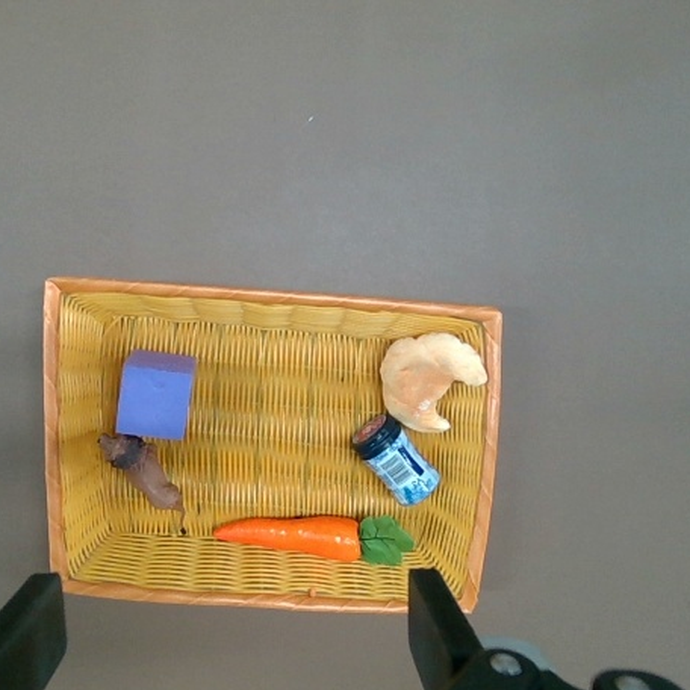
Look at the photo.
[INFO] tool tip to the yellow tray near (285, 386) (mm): 407
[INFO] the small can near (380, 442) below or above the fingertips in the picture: above
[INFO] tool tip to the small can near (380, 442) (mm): 386
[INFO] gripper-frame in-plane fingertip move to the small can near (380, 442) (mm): right: 108, then down: 53
